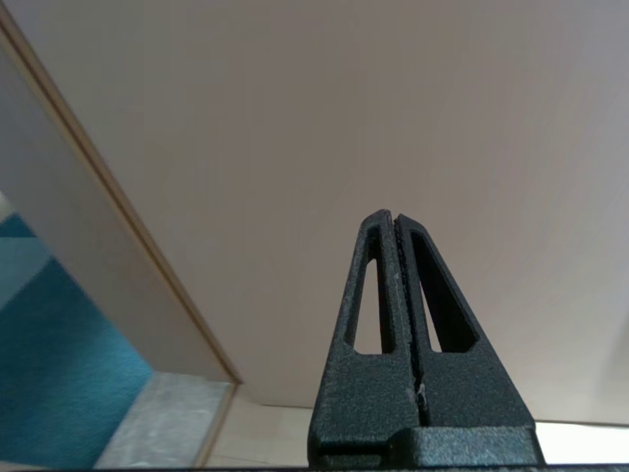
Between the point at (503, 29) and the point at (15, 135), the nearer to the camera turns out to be the point at (503, 29).
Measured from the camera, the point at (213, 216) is 623mm away.
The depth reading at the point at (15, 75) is 566mm.
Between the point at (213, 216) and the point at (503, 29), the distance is 429mm.
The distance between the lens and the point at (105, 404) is 1162mm.
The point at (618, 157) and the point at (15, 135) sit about 781mm from each other.
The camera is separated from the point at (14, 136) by 660mm.
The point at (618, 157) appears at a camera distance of 418mm.
